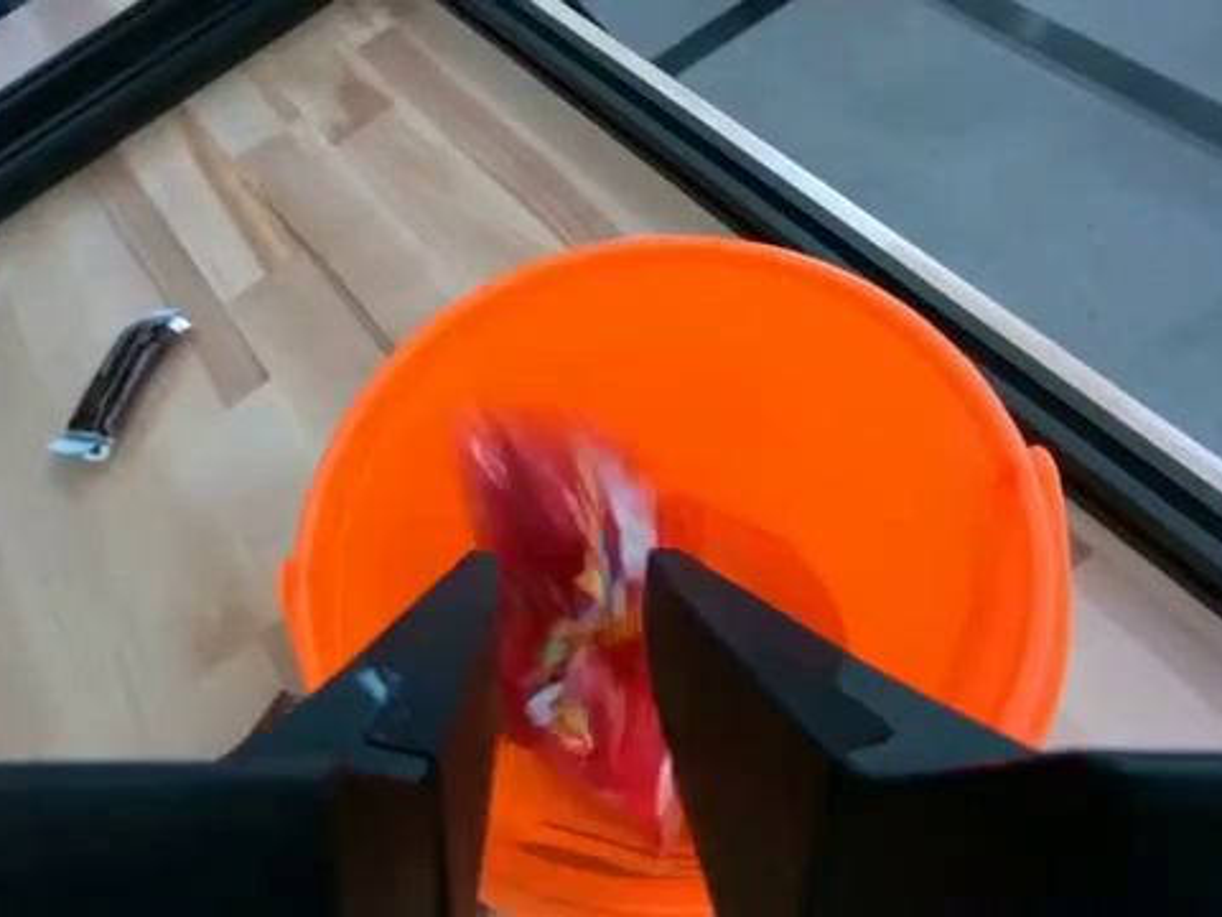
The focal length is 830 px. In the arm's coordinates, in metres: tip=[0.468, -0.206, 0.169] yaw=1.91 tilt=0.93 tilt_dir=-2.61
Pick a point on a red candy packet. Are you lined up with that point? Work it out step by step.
Red candy packet: pixel (594, 673)
Going straight down, the gripper lands at: (689, 798)
Gap right in the picture ≈ -0.010 m
Gap up in the picture ≈ 0.008 m
Picture right, in the arm's axes = (cos(yaw), sin(yaw)) = (cos(1.91), sin(1.91)) = (-0.333, 0.943)
Picture up, in the arm's axes = (-sin(yaw), cos(yaw)) = (-0.943, -0.333)
Move = gap right × picture right + gap up × picture up = -0.010 × (-0.333, 0.943) + 0.008 × (-0.943, -0.333) = (-0.004, -0.012) m
Target = tip + move = (0.468, -0.206) + (-0.004, -0.012) = (0.464, -0.218) m
Distance to move = √((-0.004)² + (-0.012)²) = 0.013 m
Lined up (within 0.02 m)? 0.013 < 0.02, so yes
